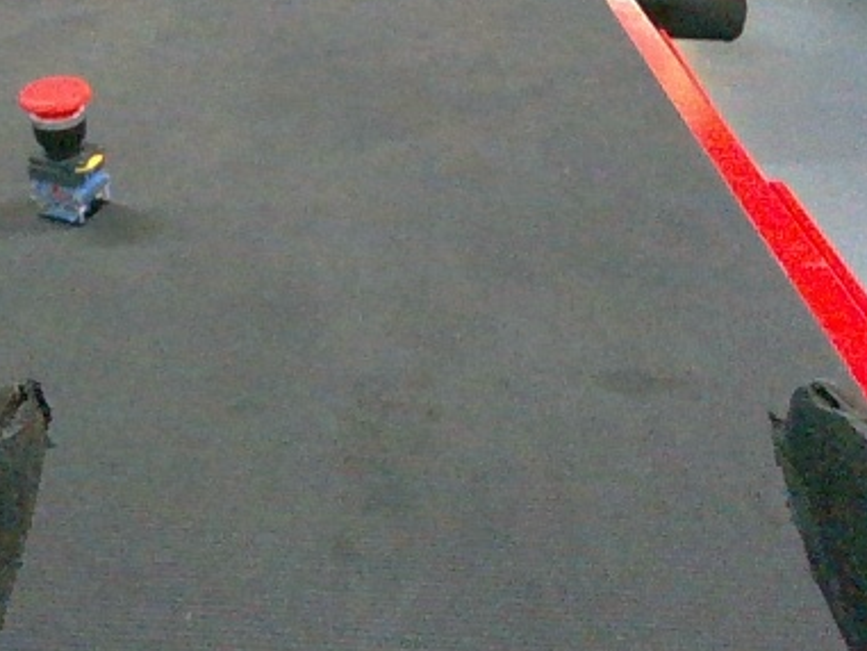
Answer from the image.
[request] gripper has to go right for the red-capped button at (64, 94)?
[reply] no
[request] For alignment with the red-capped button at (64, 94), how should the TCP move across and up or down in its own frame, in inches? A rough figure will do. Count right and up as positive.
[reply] [-6, -5]
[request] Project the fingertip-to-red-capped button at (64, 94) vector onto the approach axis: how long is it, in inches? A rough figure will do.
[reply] 15
